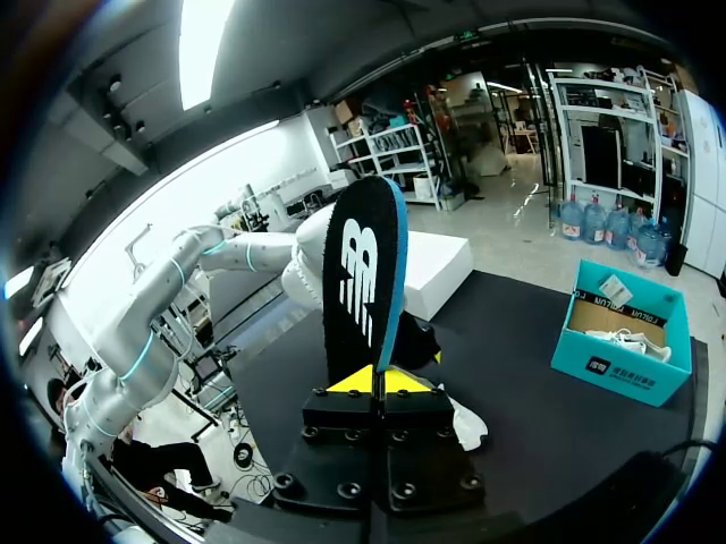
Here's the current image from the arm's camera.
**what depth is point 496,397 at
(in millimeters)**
473 mm or so.

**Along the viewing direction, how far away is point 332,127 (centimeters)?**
Its depth is about 439 cm.

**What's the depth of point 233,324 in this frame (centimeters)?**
Depth: 116 cm.

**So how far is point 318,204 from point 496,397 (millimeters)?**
approx 3721 mm

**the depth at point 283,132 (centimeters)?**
Its depth is about 395 cm.

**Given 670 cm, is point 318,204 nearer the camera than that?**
yep

